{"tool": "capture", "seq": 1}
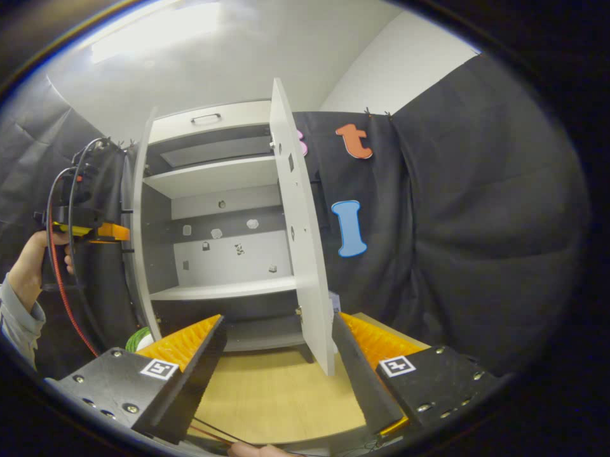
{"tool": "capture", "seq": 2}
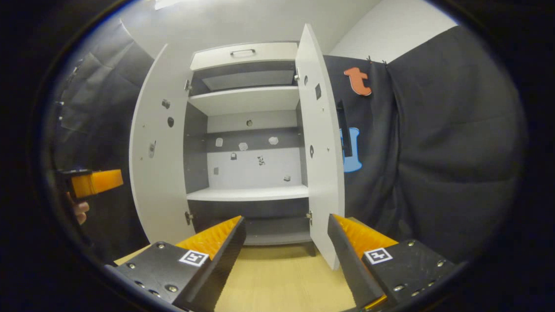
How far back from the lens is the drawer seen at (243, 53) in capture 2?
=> Around 54.3 centimetres.
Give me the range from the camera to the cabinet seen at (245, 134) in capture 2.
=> About 82.8 centimetres.
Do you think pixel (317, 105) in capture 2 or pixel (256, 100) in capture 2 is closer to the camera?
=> Pretty sure it's pixel (317, 105) in capture 2.
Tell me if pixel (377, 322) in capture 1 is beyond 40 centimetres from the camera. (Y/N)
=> Y.
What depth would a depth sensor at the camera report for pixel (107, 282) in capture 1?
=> 67.3 centimetres, roughly.
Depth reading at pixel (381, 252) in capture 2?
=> It's 6.1 centimetres away.
